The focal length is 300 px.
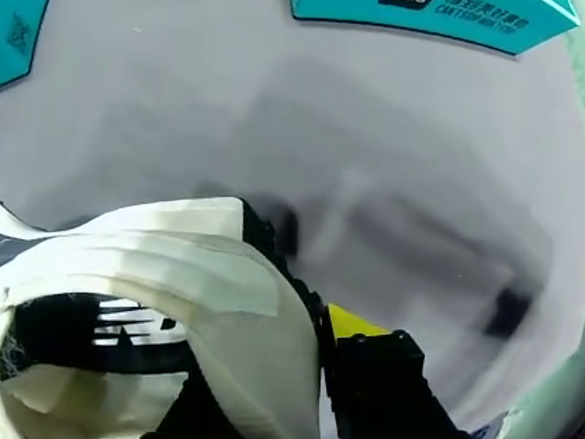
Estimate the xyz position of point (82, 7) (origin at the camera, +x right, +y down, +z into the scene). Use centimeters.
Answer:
(-26.2, -24.8, 22.4)

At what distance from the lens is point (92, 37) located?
23.2cm

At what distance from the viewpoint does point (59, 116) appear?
23.4 cm

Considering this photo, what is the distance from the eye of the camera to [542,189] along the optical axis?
33.6 cm

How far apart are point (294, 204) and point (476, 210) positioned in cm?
22.3

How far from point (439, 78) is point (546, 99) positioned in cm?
25.6

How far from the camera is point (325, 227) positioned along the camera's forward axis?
285mm

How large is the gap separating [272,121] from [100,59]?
20.6 cm

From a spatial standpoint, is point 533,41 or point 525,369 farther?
point 525,369

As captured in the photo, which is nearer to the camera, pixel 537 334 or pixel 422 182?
pixel 422 182

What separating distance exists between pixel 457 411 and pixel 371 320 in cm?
25.2

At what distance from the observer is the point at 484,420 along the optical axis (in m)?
0.348

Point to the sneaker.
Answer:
(131, 298)

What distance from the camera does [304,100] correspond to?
27.4cm

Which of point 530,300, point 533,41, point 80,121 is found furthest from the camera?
point 530,300

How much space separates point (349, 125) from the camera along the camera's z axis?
0.283m

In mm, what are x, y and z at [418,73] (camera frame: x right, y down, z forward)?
(144, -166, 292)

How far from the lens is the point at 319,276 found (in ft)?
0.940
